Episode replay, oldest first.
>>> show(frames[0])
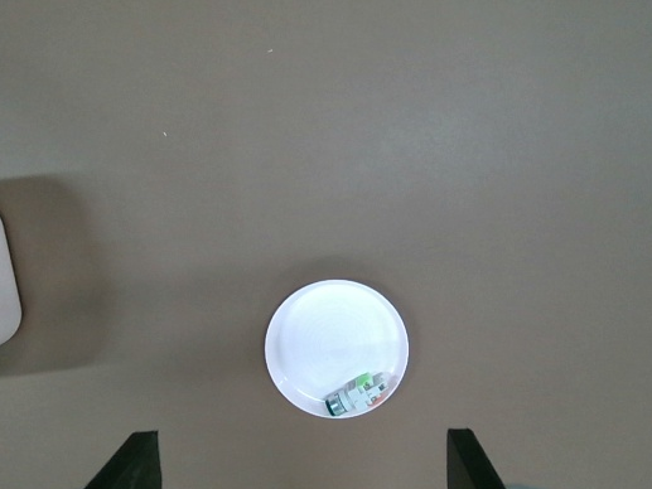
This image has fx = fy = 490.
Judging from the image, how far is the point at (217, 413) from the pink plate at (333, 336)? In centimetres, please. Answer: The estimated distance from the pink plate at (333, 336) to the point at (217, 413) is 19.2 cm.
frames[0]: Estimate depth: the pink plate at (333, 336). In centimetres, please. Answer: Along the camera's viewing axis, the pink plate at (333, 336) is 63.5 cm out.
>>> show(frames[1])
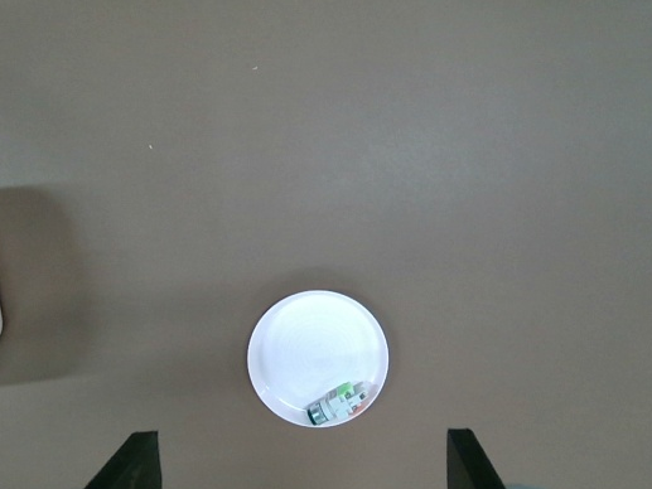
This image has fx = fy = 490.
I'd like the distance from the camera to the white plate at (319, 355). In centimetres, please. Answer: The depth of the white plate at (319, 355) is 64.8 cm.
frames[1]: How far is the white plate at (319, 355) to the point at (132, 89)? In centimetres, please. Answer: The white plate at (319, 355) and the point at (132, 89) sit about 42.0 cm from each other.
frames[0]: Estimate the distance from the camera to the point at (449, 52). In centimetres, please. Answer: The depth of the point at (449, 52) is 59.9 cm.
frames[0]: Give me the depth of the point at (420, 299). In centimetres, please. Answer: The scene depth at the point at (420, 299) is 62.9 cm.
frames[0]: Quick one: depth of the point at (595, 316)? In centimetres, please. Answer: The camera sees the point at (595, 316) at a depth of 62.2 cm.
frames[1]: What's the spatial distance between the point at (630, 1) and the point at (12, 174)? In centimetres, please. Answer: Between the point at (630, 1) and the point at (12, 174), the distance is 82.1 cm.
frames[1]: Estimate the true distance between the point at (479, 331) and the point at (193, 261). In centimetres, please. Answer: The point at (479, 331) and the point at (193, 261) sit about 39.3 cm from each other.
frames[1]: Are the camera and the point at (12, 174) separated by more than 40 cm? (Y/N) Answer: Y.
